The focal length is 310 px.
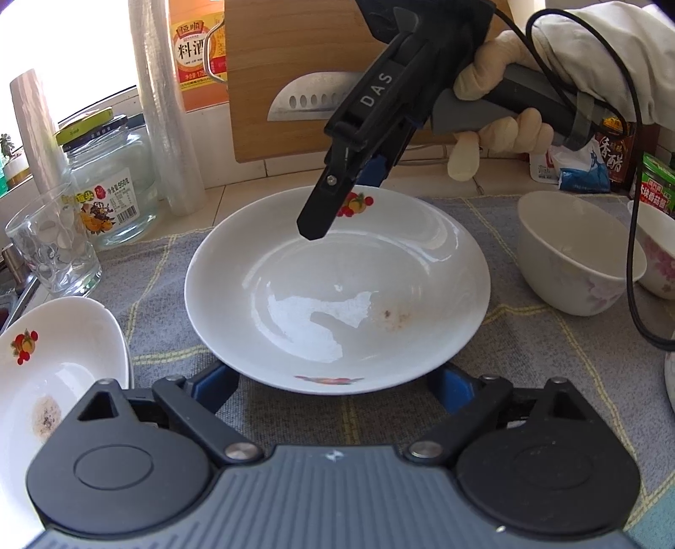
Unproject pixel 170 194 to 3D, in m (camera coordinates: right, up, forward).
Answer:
(-0.184, 0.100, 0.309)

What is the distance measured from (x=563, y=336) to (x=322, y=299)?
0.521 feet

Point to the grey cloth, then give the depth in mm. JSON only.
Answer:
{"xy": [527, 351], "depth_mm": 157}

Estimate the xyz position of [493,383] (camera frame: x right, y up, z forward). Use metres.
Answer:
(0.052, -0.032, 0.089)

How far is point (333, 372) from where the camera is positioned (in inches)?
5.88

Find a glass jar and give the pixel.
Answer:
(109, 190)

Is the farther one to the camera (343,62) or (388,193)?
(343,62)

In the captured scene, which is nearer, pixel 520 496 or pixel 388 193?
pixel 520 496

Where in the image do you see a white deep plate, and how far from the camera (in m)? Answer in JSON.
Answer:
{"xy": [337, 295], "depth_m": 0.187}

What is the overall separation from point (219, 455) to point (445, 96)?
0.688 ft

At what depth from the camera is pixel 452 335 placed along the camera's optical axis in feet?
0.442

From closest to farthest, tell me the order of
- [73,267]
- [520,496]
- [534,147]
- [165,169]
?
1. [520,496]
2. [534,147]
3. [73,267]
4. [165,169]

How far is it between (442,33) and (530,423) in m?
0.181

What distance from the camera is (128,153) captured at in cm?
25.5

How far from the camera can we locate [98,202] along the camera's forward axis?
0.805ft

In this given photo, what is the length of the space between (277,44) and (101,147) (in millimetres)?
205

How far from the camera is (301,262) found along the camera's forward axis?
0.681 ft

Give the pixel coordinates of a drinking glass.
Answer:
(55, 241)

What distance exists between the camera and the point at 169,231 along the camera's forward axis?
29.8cm

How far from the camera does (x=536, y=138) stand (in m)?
0.149

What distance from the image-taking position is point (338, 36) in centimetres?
24.4
